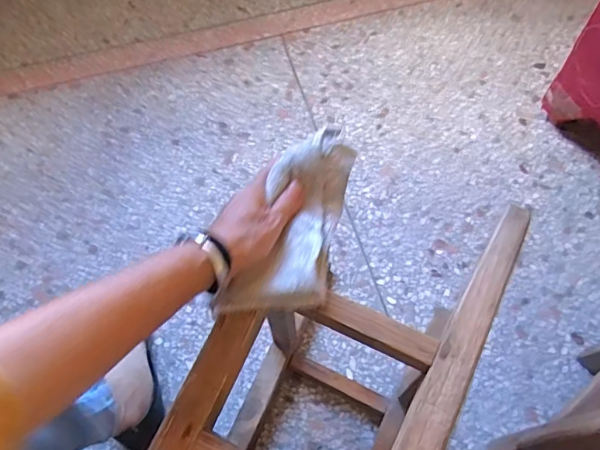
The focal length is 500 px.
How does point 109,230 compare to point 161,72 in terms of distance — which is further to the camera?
point 161,72

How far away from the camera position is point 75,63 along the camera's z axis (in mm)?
1032

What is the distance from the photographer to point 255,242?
393mm

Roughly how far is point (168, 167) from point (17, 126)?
316 mm

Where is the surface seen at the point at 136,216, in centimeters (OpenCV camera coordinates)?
(-27.7, -1.4, 84.3)

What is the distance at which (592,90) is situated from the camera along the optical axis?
762 millimetres

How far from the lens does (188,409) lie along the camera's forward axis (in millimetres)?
389

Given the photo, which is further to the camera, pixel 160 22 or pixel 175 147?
pixel 160 22

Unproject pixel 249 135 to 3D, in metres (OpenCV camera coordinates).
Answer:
(-0.092, -0.163, 0.910)

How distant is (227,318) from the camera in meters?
0.416

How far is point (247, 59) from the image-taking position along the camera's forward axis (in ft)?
3.314

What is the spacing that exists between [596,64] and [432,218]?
1.068ft

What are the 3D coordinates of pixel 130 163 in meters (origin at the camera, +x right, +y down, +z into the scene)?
(-0.305, -0.111, 0.898)

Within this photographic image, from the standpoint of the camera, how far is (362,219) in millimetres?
824

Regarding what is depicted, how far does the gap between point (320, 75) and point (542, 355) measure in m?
0.631

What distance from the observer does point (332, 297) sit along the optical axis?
0.423 m

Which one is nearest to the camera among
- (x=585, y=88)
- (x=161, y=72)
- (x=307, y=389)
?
(x=307, y=389)

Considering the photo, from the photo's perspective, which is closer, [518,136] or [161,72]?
[518,136]

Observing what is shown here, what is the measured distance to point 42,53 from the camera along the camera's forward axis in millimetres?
1061

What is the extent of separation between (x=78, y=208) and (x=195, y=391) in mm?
575

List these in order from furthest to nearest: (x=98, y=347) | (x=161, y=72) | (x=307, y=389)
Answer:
(x=161, y=72) > (x=307, y=389) > (x=98, y=347)

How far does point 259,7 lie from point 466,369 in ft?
3.113

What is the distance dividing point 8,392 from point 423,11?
1.059m
